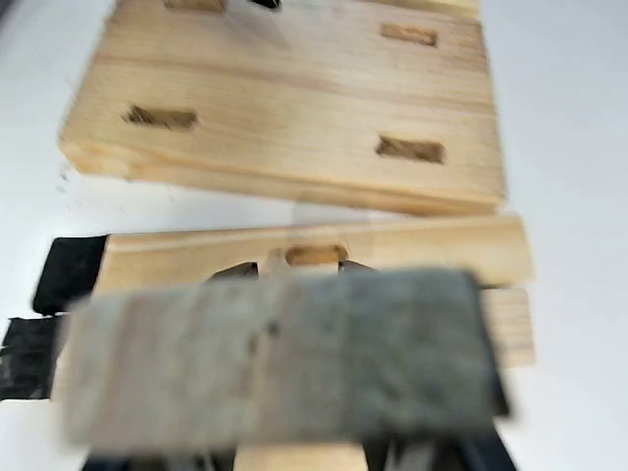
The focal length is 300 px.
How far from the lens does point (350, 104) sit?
16.0cm

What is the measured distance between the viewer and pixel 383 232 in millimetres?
136

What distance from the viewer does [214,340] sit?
0.069m

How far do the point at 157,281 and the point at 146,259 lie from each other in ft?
0.040

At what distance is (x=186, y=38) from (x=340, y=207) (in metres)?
0.132

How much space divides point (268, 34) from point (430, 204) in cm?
13.5

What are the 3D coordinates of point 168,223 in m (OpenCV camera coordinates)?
(-0.075, -0.016, 0.159)

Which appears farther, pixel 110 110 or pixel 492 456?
pixel 110 110

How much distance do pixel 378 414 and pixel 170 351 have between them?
1.83 inches

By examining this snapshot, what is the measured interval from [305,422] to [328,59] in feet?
0.593

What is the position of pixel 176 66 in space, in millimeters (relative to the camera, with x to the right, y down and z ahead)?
(-73, -103, 165)

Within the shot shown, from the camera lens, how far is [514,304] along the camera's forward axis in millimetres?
138

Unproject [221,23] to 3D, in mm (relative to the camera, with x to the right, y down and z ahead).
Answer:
(-51, -135, 176)

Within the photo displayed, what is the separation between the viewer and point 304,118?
0.157 meters

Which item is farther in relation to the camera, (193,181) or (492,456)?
(193,181)

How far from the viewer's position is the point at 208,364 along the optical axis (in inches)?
2.59

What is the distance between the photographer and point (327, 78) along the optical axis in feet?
0.541

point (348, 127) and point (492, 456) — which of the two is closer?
point (492, 456)

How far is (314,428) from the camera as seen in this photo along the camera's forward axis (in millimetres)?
59

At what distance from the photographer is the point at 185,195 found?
0.165 m
